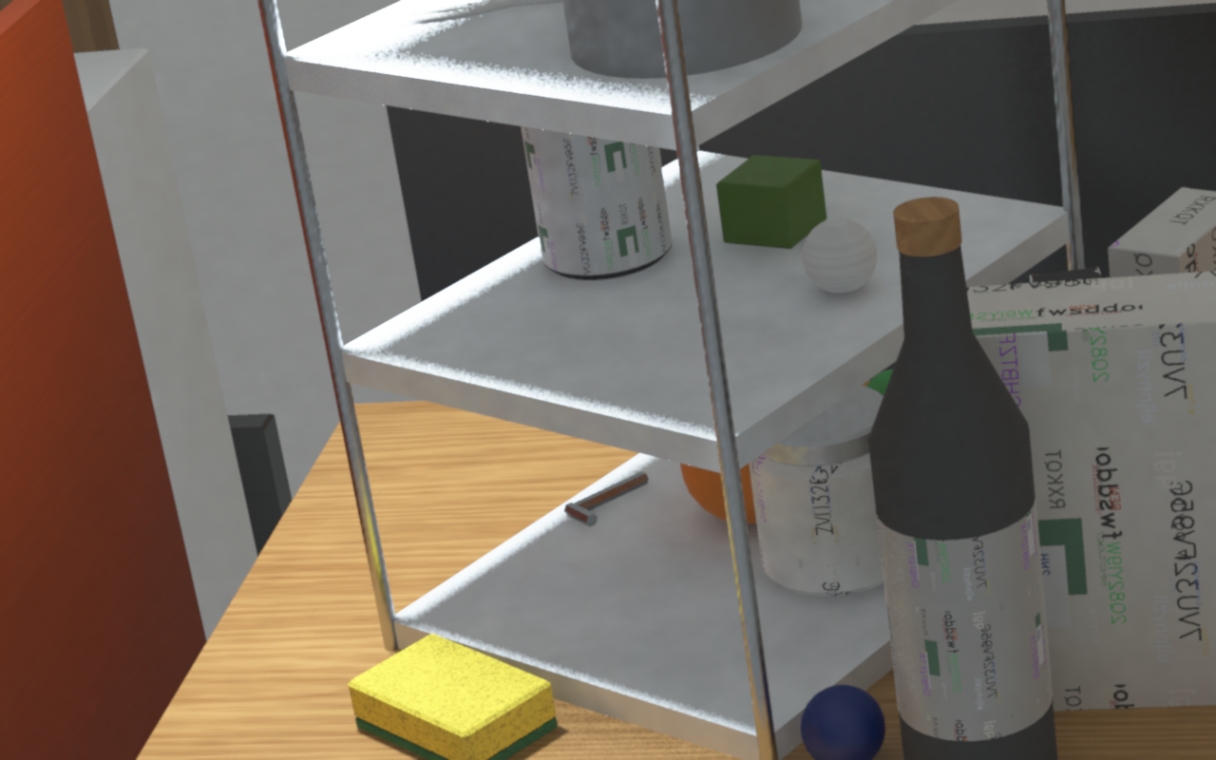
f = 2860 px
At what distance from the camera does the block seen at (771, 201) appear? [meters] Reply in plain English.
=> Maybe 1.58 m.
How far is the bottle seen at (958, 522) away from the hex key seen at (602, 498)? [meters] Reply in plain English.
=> Approximately 0.41 m.
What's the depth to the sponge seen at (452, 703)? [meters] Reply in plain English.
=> Approximately 1.50 m.
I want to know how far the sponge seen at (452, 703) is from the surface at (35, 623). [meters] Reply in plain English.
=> Around 0.39 m, point to point.
